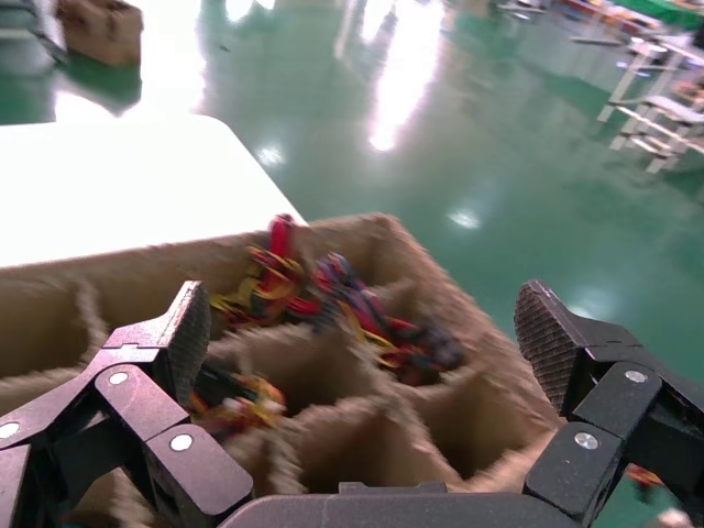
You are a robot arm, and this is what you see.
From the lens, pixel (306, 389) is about 408 millimeters away.
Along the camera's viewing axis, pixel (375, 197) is 2510 millimeters out.
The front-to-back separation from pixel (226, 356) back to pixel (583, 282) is 2149 millimeters.
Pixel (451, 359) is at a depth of 393 millimeters.
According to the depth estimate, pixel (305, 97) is 3113 millimeters from the camera.
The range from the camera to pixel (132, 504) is 248 millimeters.
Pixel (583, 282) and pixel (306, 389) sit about 2409 millimeters from each other.
